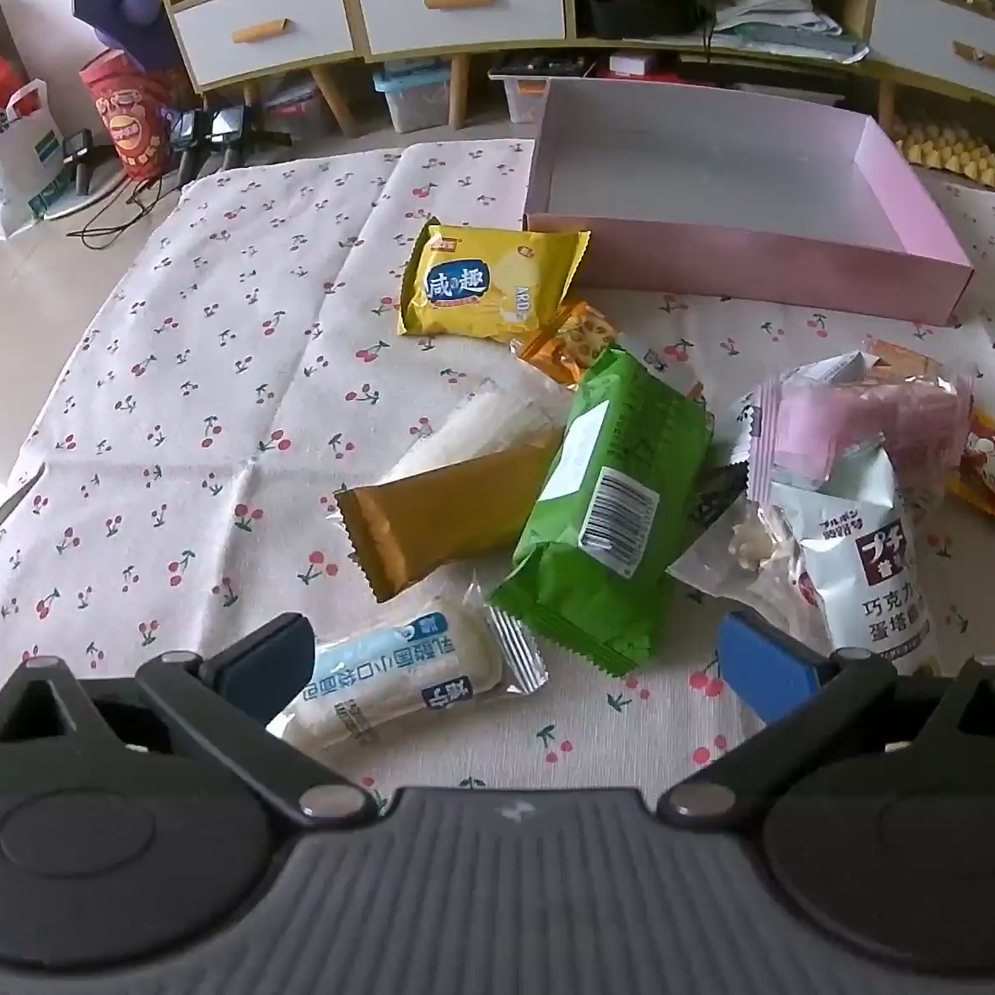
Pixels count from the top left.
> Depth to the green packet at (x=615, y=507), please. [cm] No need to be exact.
19 cm, roughly.
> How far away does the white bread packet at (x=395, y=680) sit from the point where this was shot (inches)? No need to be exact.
About 8 in.
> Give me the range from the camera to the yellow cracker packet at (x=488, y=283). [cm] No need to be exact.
Around 29 cm.
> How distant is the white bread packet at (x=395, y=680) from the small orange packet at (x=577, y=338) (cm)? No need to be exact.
It comes to 16 cm.
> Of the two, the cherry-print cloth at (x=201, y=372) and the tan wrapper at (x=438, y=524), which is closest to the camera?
I'd say the tan wrapper.
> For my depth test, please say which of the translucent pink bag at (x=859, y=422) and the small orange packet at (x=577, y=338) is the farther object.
That would be the small orange packet.
